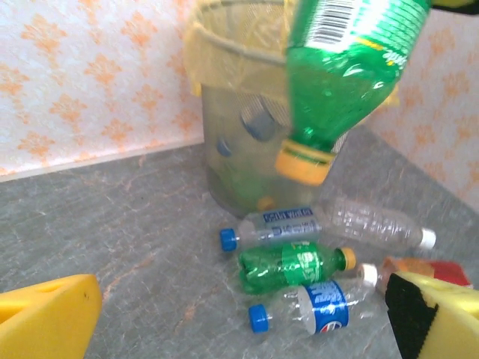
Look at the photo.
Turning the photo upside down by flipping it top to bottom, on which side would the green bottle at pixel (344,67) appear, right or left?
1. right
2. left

1. right

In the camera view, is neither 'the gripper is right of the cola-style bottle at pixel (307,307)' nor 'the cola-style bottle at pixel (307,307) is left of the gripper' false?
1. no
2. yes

1. no

